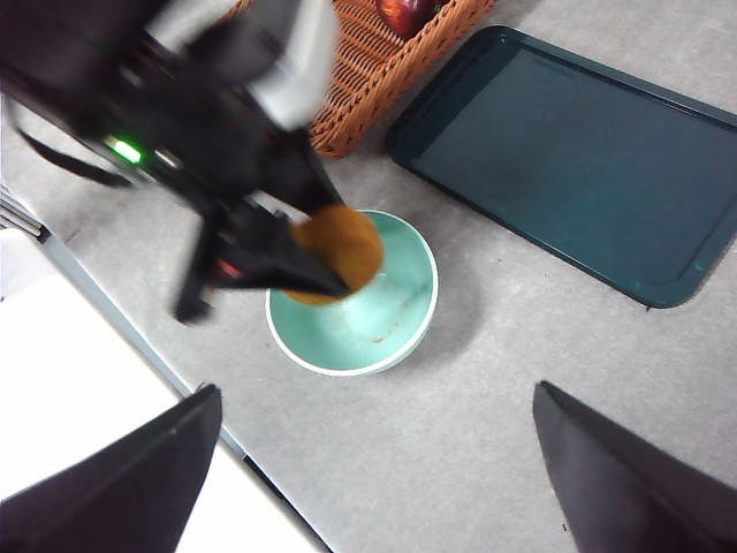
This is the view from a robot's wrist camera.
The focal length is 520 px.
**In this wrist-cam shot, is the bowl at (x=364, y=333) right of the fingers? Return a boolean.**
false

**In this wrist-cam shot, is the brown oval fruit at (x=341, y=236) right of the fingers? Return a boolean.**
false

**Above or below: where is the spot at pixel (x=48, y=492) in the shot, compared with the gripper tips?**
below

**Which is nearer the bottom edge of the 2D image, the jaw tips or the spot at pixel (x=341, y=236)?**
the jaw tips

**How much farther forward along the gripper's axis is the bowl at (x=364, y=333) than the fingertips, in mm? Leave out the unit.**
243

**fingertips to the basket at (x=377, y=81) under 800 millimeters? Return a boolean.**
true

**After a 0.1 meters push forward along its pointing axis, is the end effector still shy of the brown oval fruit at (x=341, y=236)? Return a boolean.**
true

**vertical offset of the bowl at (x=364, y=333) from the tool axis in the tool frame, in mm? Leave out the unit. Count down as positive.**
110

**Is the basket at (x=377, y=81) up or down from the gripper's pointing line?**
up

